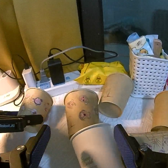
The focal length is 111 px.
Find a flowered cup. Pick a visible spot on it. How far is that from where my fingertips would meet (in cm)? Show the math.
Where the fingertips would meet: pixel (83, 127), depth ≈ 12.9 cm
Flowered cup: pixel (82, 110), depth ≈ 18.2 cm
Ahead = object depth − fingertip depth = 18.2 − 12.9 = 5.3 cm
Right of the fingertips ≈ -0.1 cm
Down from the fingertips ≈ -1.4 cm
Total distance = √(ahead² + right² + down²) = √(5.3² + (-0.1)² + (-1.4)²) = 5.5 cm
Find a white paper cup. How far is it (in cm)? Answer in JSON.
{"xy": [96, 156], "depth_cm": 11.9}
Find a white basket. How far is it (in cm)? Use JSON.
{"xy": [149, 74], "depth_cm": 22.3}
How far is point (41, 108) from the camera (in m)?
0.218
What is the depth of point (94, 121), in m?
0.173
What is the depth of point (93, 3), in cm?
23.5
